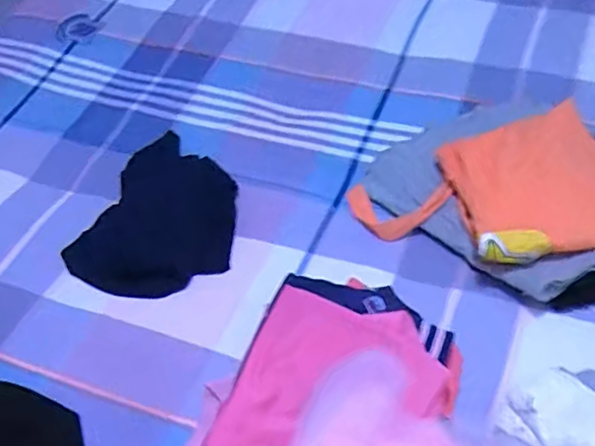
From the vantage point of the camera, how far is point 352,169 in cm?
90.8

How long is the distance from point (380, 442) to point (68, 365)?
1.990 feet

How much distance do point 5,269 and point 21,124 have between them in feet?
1.034

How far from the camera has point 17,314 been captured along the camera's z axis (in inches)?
31.89

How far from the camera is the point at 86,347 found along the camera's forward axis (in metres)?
0.796

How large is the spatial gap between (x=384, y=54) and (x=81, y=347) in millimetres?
726

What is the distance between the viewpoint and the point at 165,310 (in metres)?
0.794

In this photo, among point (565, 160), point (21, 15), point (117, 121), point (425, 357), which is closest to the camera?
point (425, 357)

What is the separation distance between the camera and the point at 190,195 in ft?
2.914

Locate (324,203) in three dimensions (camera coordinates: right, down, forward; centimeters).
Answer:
(4.1, -3.0, 87.3)

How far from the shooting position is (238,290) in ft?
2.625

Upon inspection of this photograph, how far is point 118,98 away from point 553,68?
77.8cm

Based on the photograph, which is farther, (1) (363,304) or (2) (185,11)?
(2) (185,11)

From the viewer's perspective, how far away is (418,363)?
62.8cm

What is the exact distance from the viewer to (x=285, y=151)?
957 millimetres

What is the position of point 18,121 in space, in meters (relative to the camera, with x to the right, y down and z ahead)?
(-0.497, -0.180, 1.032)

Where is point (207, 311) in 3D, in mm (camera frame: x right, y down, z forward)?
(-124, 121, 794)

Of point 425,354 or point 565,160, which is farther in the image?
point 565,160

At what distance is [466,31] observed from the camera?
42.58 inches

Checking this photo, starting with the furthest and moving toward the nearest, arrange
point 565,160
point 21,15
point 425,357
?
point 21,15, point 565,160, point 425,357

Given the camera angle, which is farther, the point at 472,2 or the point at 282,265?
the point at 472,2

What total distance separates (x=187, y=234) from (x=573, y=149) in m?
0.554

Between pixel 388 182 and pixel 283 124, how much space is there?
22.2 centimetres
